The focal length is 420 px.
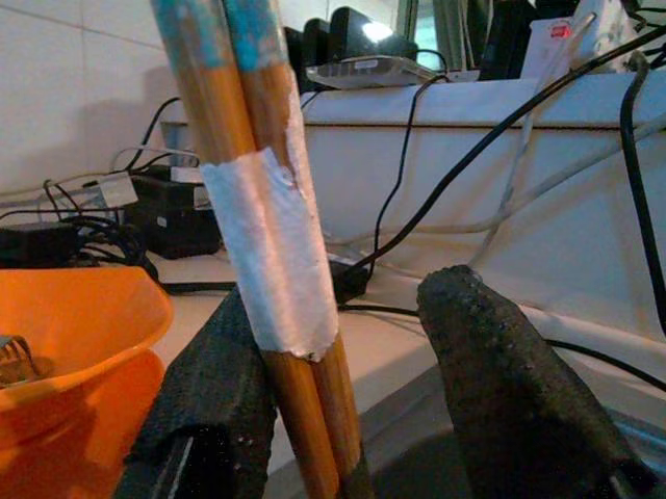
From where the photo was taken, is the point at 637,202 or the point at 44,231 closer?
the point at 637,202

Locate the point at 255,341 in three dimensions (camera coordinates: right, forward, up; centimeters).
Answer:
(-1.2, 6.8, -1.6)

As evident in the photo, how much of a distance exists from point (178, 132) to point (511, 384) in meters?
0.786

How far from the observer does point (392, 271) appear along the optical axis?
462 mm

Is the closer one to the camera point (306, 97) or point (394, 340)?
point (394, 340)

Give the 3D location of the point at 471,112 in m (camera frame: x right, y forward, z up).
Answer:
(0.129, 0.376, 0.120)

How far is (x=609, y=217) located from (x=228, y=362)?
1.121 feet

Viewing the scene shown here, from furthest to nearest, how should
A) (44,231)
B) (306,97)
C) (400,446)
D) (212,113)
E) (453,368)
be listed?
(306,97) > (44,231) > (400,446) > (453,368) > (212,113)

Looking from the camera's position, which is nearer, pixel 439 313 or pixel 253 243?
pixel 253 243

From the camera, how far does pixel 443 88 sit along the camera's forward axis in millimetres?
394

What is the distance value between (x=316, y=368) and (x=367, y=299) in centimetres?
40.2

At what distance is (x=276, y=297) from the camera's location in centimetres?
6.3

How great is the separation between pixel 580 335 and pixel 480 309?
0.329 meters

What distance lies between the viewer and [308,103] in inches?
19.95

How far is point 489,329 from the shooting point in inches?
2.84

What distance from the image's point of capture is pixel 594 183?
31.6 centimetres

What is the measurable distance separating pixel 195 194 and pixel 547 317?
47.6cm

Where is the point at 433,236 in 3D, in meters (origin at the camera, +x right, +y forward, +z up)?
(0.104, 0.418, 0.009)

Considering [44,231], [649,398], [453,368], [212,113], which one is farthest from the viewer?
[44,231]

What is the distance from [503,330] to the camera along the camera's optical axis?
71mm

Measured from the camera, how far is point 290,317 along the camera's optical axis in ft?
0.213

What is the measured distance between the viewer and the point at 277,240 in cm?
6.1
